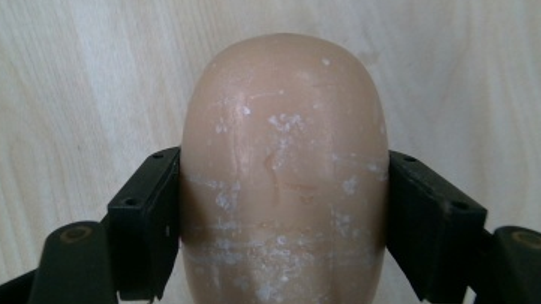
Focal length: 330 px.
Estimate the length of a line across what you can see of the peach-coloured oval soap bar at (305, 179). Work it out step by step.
Actual span: about 5.0 cm
Edges: (182, 179), (385, 179)
Span in the image = 385 - 182 = 203 px
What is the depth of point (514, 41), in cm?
12.9
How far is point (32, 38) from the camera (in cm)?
12.9
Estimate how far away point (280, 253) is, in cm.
6.7
